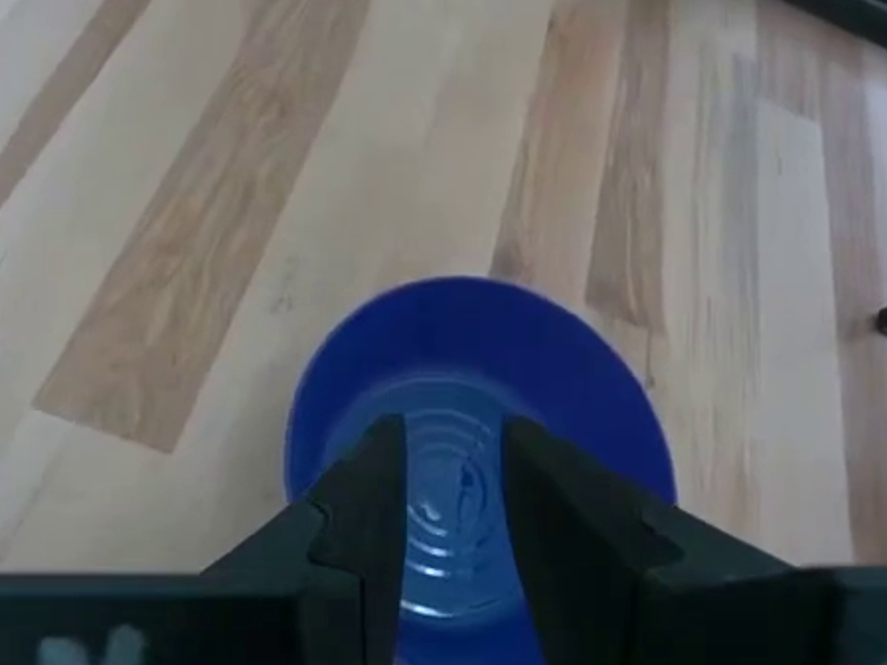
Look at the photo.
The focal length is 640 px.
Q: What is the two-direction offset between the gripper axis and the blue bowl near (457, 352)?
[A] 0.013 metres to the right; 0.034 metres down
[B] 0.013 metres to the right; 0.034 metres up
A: [A]
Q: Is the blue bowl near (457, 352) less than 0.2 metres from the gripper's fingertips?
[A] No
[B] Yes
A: [B]
